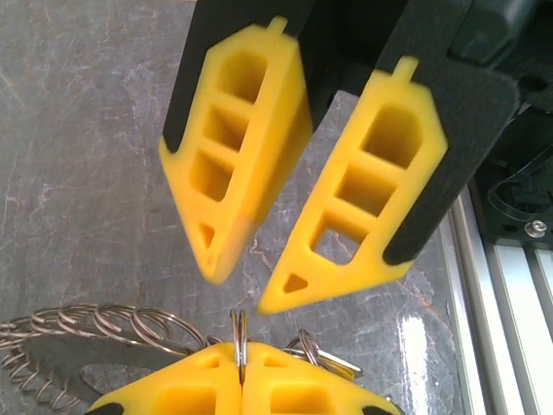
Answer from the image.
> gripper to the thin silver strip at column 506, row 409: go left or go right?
Right for the thin silver strip at column 506, row 409.
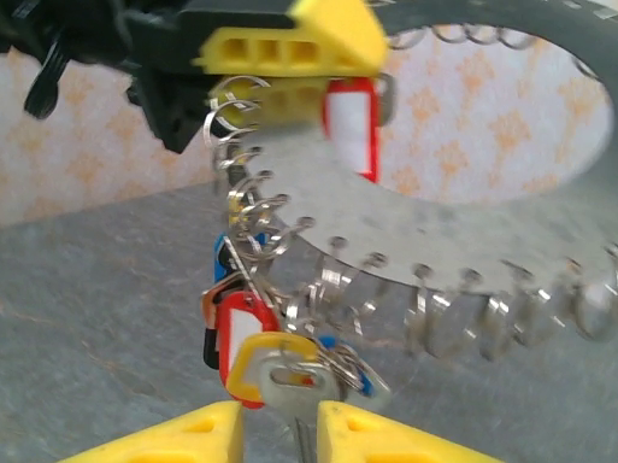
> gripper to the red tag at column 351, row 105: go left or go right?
Right for the red tag at column 351, row 105.
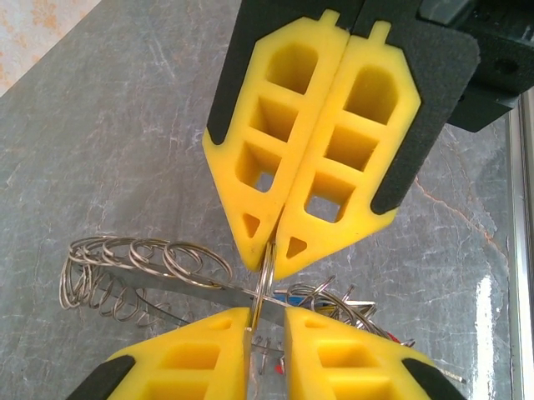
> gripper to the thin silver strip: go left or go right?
Right for the thin silver strip.
